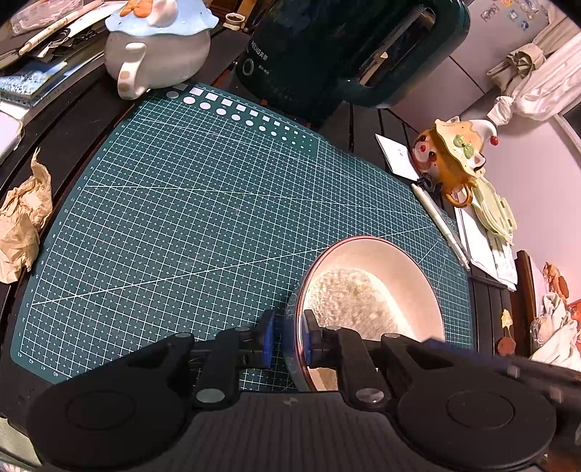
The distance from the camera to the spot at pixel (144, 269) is 153 millimeters.
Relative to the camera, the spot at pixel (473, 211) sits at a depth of 423 millimeters.
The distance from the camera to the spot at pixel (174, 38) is 152 millimeters.
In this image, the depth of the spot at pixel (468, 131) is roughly 295 millimeters.
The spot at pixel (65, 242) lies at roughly 130 millimeters from the camera.
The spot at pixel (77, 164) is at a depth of 150 millimeters.
